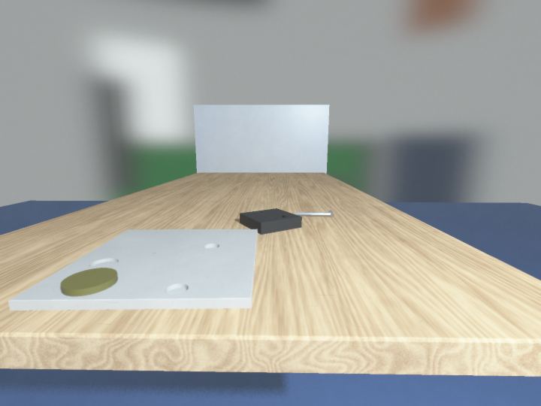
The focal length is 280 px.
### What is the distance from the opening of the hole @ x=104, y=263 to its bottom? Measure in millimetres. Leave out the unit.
4

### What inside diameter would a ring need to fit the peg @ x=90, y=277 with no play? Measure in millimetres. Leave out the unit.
43

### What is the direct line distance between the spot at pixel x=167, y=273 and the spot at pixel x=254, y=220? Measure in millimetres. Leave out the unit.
186

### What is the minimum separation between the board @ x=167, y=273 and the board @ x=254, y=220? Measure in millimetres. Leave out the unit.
4

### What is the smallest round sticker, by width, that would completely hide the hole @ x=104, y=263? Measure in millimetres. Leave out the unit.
27

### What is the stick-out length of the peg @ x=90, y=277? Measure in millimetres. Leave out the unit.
6

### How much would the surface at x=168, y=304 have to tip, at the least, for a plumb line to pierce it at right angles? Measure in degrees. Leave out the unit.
90

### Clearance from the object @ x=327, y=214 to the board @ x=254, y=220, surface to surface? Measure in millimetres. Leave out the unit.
37

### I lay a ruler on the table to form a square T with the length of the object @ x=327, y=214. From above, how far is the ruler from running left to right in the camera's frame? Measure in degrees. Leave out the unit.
85

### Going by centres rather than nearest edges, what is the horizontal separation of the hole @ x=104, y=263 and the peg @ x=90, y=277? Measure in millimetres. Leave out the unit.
49

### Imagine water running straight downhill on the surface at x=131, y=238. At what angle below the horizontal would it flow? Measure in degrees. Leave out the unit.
0

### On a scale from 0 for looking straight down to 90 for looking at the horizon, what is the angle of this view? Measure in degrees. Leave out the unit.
79

